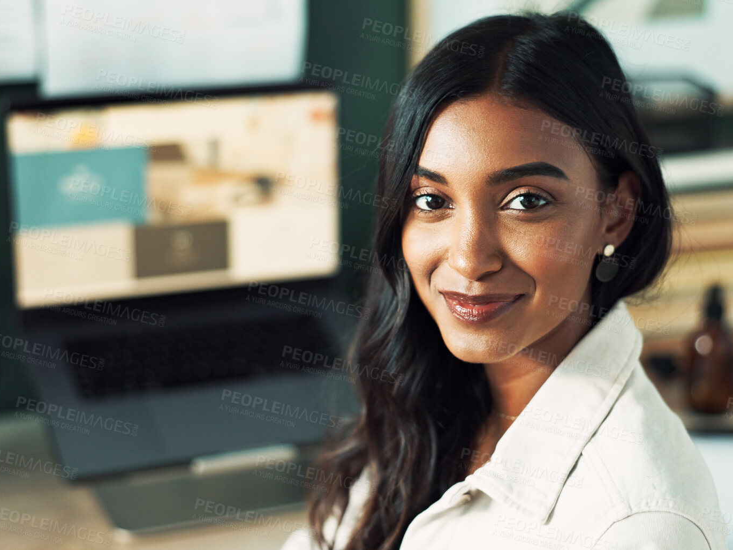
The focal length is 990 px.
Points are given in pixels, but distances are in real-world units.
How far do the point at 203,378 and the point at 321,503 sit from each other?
11.1 inches

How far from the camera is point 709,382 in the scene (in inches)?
52.1

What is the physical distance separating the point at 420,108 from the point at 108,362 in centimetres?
65

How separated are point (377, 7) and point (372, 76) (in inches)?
4.0

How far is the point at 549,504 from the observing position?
781 mm

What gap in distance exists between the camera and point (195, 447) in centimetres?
117

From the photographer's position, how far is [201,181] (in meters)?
1.34

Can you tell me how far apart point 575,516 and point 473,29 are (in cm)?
39

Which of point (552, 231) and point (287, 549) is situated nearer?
point (552, 231)

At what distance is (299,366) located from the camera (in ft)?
4.29

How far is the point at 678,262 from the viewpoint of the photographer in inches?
58.2

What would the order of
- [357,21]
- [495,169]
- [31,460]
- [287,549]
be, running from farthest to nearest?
[357,21] > [31,460] > [287,549] > [495,169]

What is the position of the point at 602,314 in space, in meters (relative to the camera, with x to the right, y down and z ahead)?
(0.21, 0.04, 0.90)

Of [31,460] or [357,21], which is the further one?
[357,21]

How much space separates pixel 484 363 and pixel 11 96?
0.78 m

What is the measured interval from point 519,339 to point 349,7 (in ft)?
2.67

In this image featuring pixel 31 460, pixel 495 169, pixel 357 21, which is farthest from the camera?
pixel 357 21

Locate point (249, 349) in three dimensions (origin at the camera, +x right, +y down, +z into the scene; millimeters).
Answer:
(-155, 100, 1314)

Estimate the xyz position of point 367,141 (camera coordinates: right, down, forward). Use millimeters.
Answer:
(1, -205, 1522)

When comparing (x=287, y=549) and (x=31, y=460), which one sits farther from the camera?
(x=31, y=460)

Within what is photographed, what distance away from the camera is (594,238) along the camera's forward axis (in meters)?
0.82

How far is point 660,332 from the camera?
4.85 ft

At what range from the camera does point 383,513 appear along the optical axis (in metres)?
0.97
